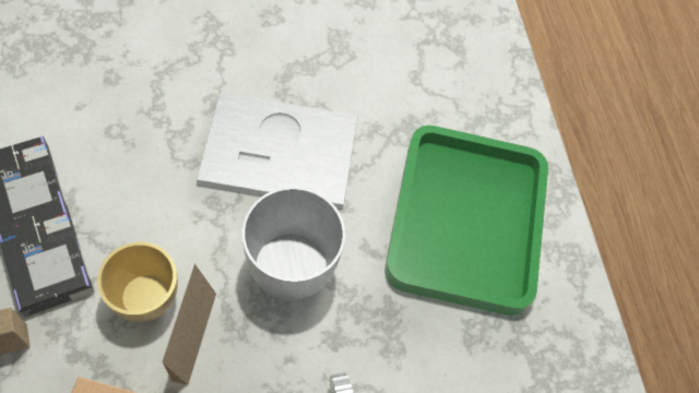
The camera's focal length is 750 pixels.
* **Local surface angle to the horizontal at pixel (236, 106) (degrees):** 0°
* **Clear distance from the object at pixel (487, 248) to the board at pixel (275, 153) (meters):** 0.041 m
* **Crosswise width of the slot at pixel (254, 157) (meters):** 0.008 m
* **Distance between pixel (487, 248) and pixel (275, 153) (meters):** 0.182 m
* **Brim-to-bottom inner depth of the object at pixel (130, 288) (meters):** 0.038 m
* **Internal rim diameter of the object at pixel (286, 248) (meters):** 0.066 m
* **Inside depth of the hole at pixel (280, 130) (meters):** 0.004 m
